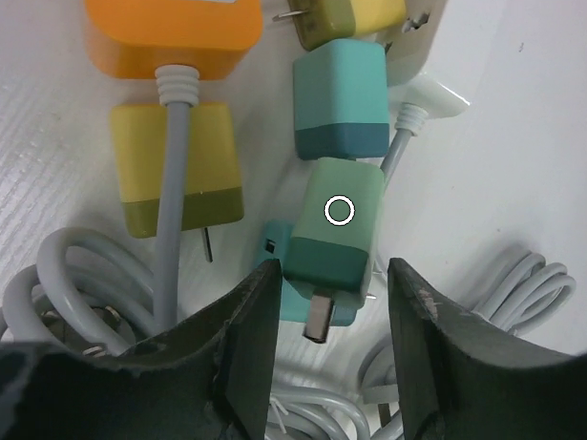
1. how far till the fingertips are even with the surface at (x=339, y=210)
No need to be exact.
1 cm.
